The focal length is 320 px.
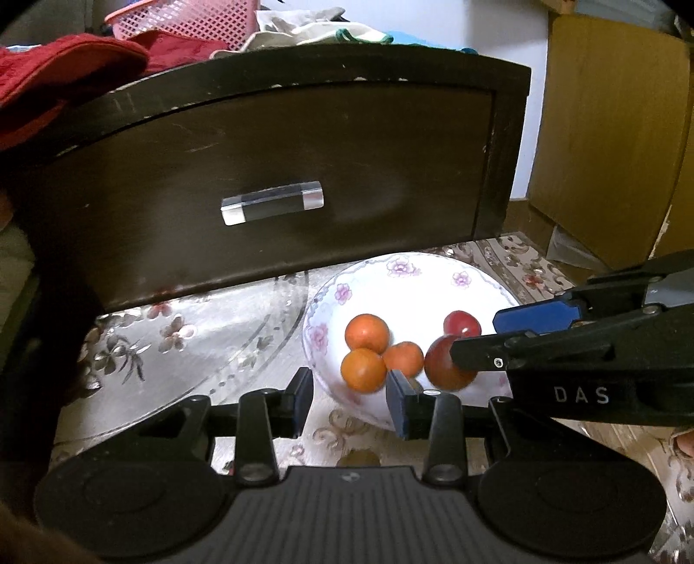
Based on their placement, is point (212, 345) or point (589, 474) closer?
point (589, 474)

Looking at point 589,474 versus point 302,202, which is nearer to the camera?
point 589,474

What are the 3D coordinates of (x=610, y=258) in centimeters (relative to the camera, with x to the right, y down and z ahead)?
(61.7, -9.9, 57.3)

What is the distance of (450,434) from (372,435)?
0.150 meters

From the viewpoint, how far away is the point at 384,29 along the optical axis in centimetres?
47.4

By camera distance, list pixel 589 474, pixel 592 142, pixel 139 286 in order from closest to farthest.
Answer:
1. pixel 589 474
2. pixel 139 286
3. pixel 592 142

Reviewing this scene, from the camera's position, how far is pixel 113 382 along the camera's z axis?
0.238 metres

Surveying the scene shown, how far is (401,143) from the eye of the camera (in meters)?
0.269

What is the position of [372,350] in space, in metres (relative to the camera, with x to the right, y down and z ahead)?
(0.017, 0.036, 0.234)

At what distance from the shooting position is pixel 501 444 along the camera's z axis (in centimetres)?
6.9

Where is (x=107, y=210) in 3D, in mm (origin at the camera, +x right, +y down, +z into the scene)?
(-223, -83, 228)

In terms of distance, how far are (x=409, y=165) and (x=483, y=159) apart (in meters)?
0.088

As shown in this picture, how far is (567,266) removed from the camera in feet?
2.375

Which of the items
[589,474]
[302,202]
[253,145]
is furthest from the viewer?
[302,202]

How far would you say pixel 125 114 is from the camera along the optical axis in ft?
0.586

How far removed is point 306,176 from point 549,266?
295mm

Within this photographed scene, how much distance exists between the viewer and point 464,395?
218mm

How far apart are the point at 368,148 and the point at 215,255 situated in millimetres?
177

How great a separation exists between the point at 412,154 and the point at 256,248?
0.576 feet

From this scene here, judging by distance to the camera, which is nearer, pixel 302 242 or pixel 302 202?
pixel 302 202

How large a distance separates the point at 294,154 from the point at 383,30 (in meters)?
0.488

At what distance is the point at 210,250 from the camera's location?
0.953ft

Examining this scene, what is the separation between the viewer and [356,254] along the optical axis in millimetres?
341
